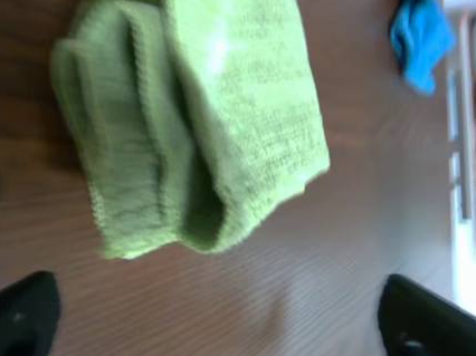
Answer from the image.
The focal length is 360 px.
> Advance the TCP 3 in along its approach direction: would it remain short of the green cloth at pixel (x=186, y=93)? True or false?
false
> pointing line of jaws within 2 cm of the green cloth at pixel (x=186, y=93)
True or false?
false
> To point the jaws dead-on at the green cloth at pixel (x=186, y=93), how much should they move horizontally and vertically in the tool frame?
0.4 in left, then 1.5 in up
